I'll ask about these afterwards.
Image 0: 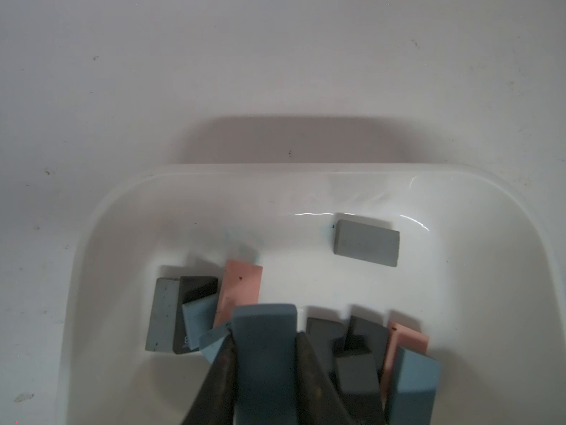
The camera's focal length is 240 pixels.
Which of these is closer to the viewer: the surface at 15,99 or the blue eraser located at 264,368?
the blue eraser located at 264,368
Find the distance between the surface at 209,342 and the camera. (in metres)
0.138m
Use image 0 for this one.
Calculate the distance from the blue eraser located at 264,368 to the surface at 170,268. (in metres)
0.121m
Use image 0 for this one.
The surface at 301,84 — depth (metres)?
0.209m
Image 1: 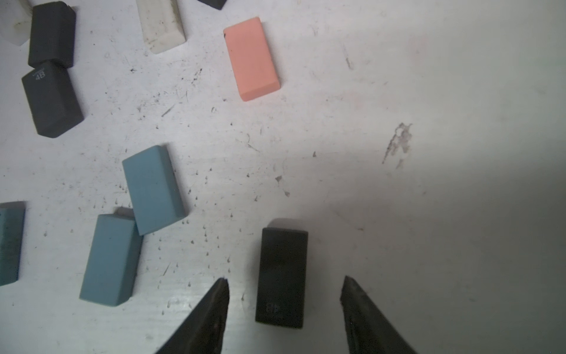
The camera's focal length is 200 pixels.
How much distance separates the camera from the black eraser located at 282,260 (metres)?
0.105m
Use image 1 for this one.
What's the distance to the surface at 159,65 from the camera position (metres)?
0.140m
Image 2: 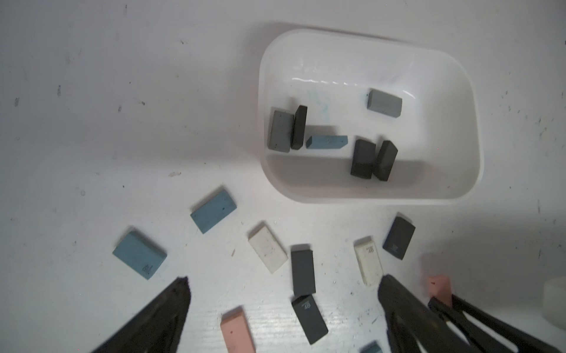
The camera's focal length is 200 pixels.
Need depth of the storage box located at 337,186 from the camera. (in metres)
0.250m
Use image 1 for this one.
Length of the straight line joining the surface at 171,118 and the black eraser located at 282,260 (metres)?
0.111m
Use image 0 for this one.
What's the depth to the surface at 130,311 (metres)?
0.159m
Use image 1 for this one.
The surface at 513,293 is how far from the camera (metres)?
0.100m
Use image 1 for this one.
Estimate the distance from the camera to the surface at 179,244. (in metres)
0.121m
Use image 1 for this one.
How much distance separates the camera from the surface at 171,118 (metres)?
0.133m
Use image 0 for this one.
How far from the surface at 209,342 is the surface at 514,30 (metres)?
0.356m
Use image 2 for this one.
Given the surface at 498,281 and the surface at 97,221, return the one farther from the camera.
the surface at 498,281
